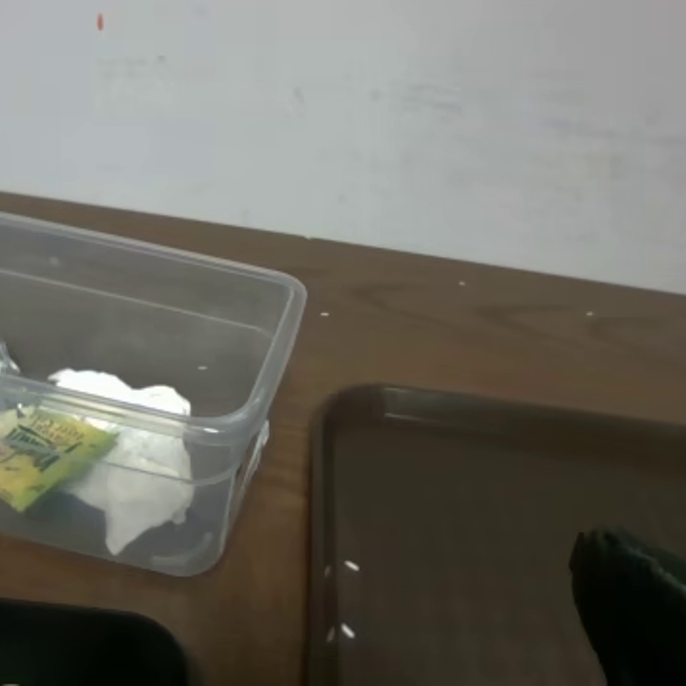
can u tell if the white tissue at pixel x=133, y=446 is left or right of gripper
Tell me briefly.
Easy: left.
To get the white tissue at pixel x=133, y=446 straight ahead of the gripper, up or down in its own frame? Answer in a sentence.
The gripper should go down.
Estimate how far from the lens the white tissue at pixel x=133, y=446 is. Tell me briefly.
About 229 mm.
